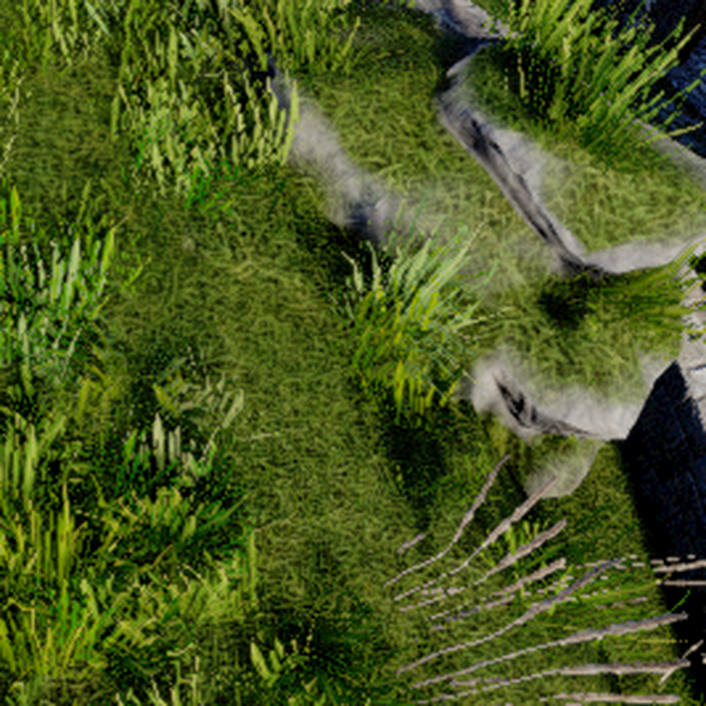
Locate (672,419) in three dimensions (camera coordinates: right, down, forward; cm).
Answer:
(192, 34, 573)

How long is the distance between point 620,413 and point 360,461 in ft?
5.39

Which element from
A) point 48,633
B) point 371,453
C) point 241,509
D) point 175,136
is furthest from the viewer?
point 175,136

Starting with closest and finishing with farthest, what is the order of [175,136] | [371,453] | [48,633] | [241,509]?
[48,633], [241,509], [371,453], [175,136]

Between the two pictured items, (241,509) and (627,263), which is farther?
(627,263)

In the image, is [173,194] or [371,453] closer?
[371,453]

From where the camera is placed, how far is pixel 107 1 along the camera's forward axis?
588 cm

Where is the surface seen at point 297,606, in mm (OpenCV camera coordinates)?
(-288, 1123, 4132)

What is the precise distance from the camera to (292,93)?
200 inches

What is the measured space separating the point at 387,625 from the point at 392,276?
171 cm

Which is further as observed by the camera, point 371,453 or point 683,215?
point 683,215

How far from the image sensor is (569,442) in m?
5.64

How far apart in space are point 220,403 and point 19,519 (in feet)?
3.83

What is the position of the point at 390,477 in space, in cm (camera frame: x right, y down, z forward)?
(16, 60, 460)

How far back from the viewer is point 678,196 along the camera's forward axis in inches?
201

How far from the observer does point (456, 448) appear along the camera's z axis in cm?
484

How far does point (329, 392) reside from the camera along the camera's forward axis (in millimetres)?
4732

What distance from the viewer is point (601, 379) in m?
5.20

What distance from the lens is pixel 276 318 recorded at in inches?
192

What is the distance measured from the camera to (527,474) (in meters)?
5.38

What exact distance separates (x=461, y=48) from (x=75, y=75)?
273cm

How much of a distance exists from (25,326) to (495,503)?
2594 mm

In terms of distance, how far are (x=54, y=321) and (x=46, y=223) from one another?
68 cm
